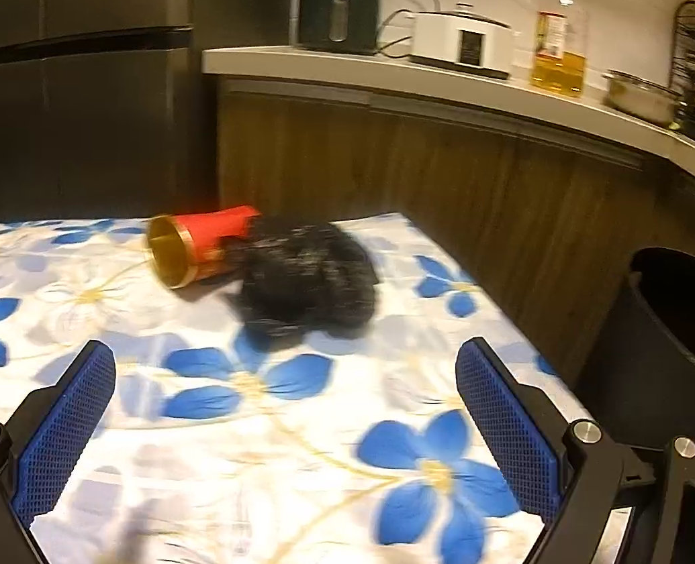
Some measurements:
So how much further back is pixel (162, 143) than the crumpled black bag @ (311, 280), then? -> About 441 mm.
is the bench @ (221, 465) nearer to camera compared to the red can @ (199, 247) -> yes
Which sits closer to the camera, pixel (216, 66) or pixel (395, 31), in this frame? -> Pixel (216, 66) is in front.
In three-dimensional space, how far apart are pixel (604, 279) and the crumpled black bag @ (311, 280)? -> roughly 833 mm
